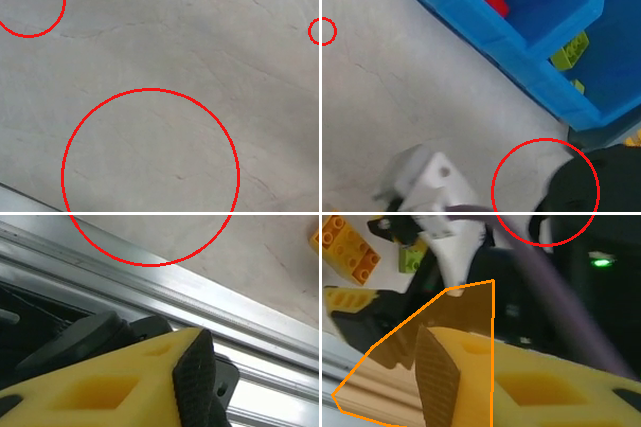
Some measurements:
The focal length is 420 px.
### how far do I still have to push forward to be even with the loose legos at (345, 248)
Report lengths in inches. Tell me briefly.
Approx. 8.6 in.

